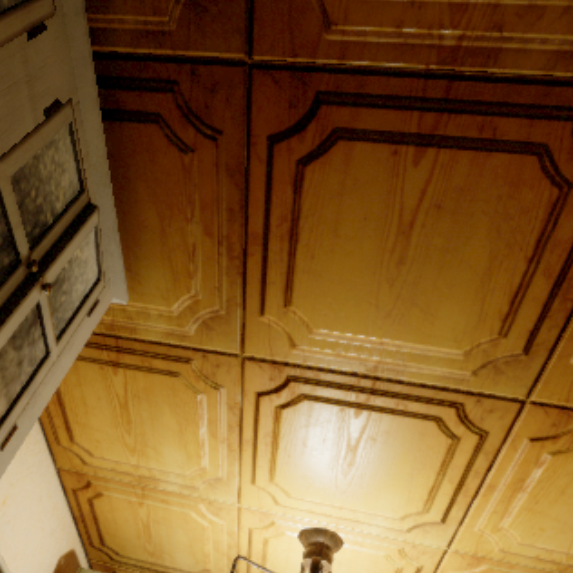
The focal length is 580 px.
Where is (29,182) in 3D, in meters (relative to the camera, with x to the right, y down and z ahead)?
(-0.50, -0.20, 1.12)

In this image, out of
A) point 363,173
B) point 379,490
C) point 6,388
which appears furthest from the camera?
point 379,490

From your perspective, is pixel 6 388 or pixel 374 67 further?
pixel 374 67

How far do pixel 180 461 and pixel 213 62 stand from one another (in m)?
1.46

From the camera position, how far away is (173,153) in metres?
1.48

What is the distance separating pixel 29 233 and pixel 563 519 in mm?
1916

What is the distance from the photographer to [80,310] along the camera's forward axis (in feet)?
4.48

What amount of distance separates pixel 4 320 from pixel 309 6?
33.4 inches

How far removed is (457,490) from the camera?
2.01 metres

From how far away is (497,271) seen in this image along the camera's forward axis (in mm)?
1528

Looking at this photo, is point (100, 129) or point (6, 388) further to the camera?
point (100, 129)

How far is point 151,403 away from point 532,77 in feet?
4.74

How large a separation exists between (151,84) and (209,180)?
0.25 m

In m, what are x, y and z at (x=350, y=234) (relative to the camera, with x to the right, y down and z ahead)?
(0.15, -0.12, 1.53)

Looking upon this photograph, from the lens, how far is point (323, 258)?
1580mm

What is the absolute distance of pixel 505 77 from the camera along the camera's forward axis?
4.25 ft

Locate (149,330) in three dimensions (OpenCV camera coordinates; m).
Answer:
(-0.44, 0.14, 1.82)

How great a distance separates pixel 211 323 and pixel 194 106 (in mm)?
630

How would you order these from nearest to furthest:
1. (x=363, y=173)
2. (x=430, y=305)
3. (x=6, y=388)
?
(x=6, y=388), (x=363, y=173), (x=430, y=305)

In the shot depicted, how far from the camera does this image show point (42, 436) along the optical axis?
224cm

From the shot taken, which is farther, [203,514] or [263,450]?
[203,514]

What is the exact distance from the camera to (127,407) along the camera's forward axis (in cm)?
205

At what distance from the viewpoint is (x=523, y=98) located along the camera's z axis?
1.31m
